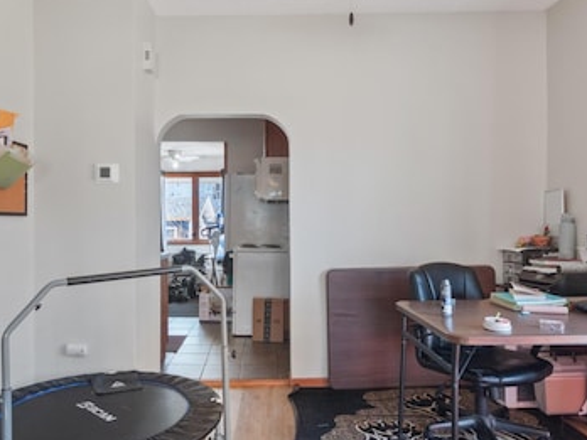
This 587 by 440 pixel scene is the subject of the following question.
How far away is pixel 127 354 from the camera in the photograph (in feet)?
9.19

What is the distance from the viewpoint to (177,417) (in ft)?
6.88

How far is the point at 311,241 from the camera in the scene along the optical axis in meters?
3.44

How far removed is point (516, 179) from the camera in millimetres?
3568

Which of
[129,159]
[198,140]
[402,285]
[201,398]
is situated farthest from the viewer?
[198,140]

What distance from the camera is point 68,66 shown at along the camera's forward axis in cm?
284

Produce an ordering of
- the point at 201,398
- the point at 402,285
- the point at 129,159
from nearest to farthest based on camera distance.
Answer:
the point at 201,398
the point at 129,159
the point at 402,285

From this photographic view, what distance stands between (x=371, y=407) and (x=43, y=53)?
3.19m

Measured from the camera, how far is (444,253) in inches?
139

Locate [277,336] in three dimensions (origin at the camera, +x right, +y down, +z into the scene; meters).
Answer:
(-0.19, 1.25, 4.74)

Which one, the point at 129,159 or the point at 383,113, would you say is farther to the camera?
the point at 383,113

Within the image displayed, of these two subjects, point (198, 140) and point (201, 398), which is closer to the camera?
point (201, 398)

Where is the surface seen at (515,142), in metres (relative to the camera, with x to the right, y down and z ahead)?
(1.70, -0.59, 3.58)

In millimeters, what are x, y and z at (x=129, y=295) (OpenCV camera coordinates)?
(-1075, 496, 2816)

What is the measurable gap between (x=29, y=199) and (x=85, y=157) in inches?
17.3

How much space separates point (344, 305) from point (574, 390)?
1489mm

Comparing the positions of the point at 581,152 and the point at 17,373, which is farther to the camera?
the point at 581,152

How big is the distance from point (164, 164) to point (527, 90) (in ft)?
20.7

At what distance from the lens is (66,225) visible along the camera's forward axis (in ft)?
9.20

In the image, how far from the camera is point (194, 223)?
8.72 meters

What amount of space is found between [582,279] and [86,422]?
287 centimetres

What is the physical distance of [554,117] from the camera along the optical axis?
11.5ft

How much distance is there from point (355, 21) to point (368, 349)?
2505 mm
